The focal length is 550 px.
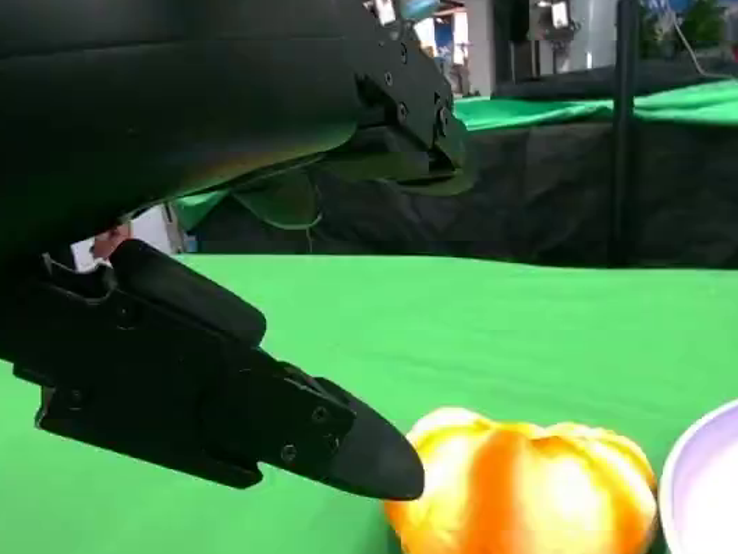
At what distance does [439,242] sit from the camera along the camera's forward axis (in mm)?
873

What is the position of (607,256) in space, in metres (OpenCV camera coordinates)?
(0.340, -0.029, 0.779)

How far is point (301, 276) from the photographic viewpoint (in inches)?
23.39

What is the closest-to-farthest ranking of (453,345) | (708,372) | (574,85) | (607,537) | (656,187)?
(607,537), (708,372), (453,345), (656,187), (574,85)

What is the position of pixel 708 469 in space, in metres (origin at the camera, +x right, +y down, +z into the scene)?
(0.138, 0.079, 0.219)

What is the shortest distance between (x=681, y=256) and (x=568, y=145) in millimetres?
217

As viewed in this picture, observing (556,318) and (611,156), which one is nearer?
(556,318)

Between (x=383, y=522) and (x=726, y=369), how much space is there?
0.722ft

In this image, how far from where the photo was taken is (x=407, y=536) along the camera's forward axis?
0.186 m

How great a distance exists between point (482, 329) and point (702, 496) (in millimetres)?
209

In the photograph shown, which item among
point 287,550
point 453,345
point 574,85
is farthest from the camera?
point 574,85

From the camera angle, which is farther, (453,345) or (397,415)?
(453,345)

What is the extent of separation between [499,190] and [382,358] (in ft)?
1.637

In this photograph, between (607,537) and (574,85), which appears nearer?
(607,537)

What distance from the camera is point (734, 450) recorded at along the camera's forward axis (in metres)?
0.228

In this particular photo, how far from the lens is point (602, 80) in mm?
909

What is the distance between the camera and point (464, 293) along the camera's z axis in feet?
1.578

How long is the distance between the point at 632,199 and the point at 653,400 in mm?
523

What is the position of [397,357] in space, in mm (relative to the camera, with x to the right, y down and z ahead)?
(20, 56, 384)

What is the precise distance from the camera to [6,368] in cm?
46.3

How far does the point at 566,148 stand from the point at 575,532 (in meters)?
0.670

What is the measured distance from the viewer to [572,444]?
195 mm

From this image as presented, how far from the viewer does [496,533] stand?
172 millimetres
